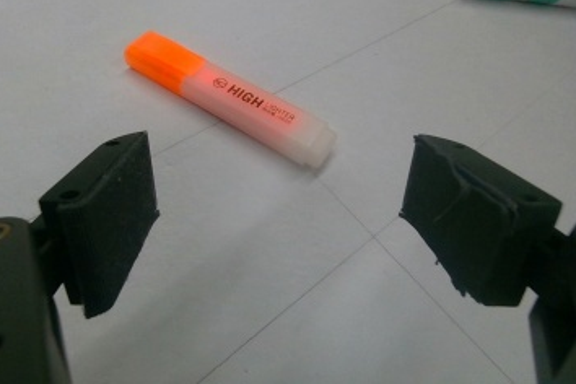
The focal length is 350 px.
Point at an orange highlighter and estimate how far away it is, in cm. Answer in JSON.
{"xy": [231, 100], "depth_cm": 17.5}
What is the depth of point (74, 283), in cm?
7.7
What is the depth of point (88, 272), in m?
0.07
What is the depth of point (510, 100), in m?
0.21
